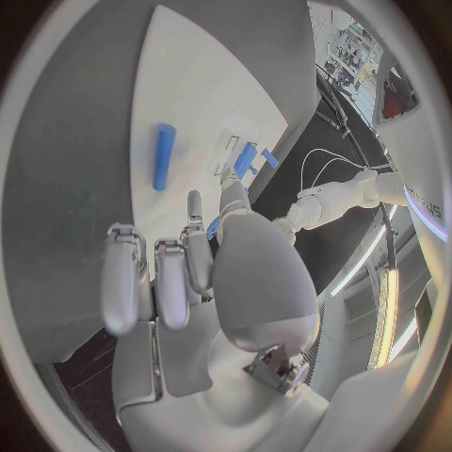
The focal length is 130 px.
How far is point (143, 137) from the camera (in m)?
0.080
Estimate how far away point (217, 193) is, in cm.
27.4
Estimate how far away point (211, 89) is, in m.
0.092
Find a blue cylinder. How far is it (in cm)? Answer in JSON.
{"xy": [167, 134], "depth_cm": 8.1}
